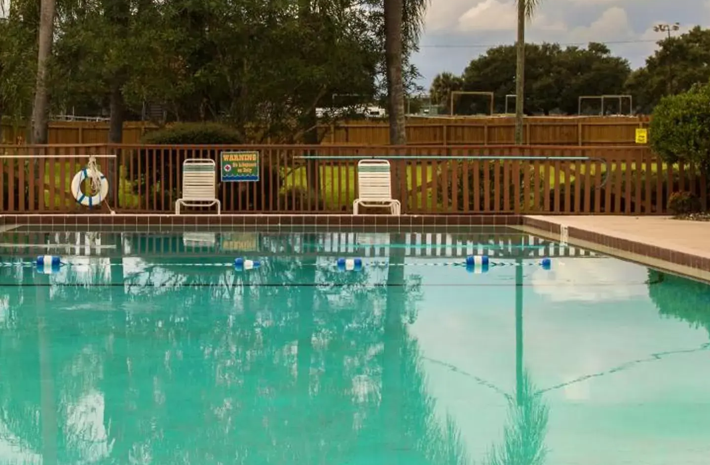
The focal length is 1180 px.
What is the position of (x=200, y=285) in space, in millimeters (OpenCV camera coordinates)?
(-1319, 449, 10011)

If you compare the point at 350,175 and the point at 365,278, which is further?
the point at 350,175

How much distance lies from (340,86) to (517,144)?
5622 millimetres

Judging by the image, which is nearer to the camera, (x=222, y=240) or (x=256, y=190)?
(x=222, y=240)

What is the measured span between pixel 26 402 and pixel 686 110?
37.5 ft

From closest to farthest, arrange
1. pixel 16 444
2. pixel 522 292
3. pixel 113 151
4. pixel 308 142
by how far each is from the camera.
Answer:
1. pixel 16 444
2. pixel 522 292
3. pixel 113 151
4. pixel 308 142

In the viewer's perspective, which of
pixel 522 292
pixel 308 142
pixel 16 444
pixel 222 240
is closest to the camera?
pixel 16 444

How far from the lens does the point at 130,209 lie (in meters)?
16.5

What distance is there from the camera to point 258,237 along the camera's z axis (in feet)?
47.8

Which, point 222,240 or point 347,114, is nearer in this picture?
point 222,240

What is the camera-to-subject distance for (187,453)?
4.84 m

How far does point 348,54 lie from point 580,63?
51.8 meters

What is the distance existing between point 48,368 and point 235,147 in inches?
397

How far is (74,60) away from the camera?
1805 centimetres

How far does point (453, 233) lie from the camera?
609 inches

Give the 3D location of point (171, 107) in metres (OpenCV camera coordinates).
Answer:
(-3.05, -2.06, 19.39)

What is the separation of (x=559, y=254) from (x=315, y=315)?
500 cm

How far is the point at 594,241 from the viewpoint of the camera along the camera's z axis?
1367 centimetres

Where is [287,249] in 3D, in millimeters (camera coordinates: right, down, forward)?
(-748, 184, 13105)

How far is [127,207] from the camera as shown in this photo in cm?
1669

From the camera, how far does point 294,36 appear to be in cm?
1779

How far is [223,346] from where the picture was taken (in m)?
7.24

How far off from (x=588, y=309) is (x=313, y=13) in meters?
10.2
